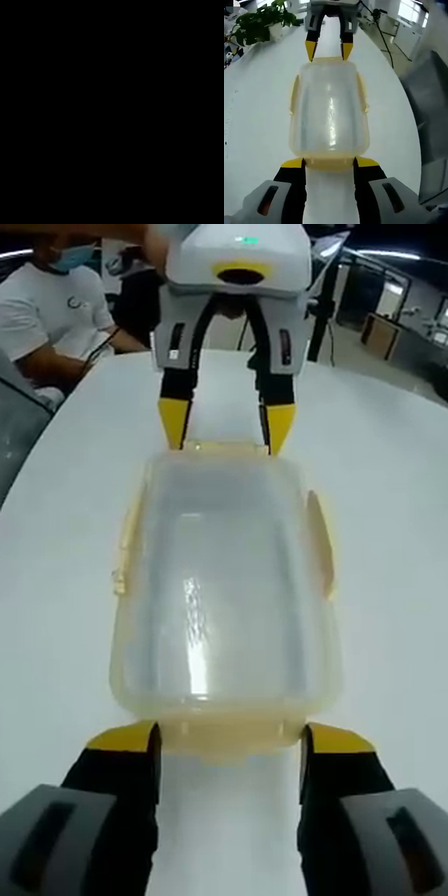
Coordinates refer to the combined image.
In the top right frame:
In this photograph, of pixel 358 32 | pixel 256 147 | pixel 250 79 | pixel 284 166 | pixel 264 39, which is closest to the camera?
pixel 284 166

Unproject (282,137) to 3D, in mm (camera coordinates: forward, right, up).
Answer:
(186, -114, -54)

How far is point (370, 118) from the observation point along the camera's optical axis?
0.212 meters

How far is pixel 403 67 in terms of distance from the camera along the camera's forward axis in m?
1.551

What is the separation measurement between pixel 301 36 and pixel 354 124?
0.502 meters

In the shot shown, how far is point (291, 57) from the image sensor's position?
0.296 meters

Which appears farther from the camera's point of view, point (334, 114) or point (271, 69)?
point (271, 69)

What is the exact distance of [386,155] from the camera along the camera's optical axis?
179mm

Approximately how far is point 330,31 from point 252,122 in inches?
21.89

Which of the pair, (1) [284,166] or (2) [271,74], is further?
(2) [271,74]

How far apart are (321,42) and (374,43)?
248mm

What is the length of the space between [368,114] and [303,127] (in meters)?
0.143

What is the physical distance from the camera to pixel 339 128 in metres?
0.192

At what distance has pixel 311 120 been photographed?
0.638ft

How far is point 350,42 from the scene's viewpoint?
0.162 m

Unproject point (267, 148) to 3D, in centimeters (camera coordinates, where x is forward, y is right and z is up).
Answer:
(17.2, -15.3, -8.3)

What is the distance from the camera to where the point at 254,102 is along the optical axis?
218 mm
